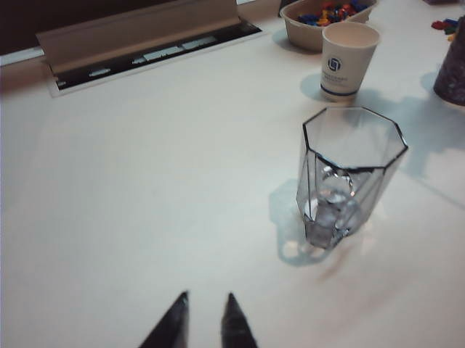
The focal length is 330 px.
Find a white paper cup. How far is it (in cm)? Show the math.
Location: (349, 68)
Edges: (348, 99), (351, 22)
Size in the image = √((351 − 348)² + (99 − 22)²) = 77 px
True size ≈ 9.9 cm
Distance = focal length × true size ÷ size in the image = 330 × 9.9 ÷ 77 = 42.4 cm
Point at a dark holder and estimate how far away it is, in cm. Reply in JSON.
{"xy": [449, 85], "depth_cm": 44.6}
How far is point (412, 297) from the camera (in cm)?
27.5
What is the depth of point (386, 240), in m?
0.31
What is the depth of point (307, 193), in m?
0.28
